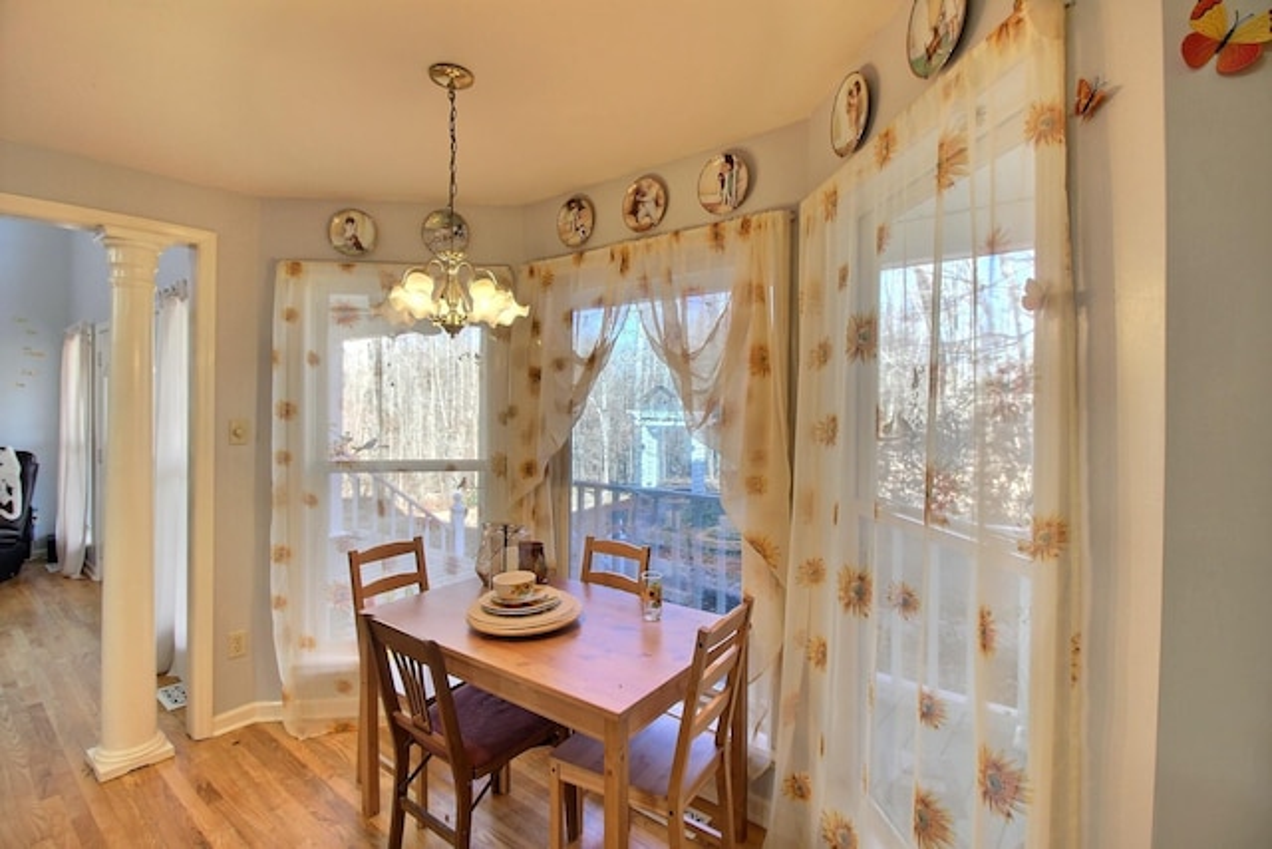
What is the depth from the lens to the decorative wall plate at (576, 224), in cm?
256.5
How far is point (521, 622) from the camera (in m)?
1.75
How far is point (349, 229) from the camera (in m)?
2.64
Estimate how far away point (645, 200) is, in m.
2.33
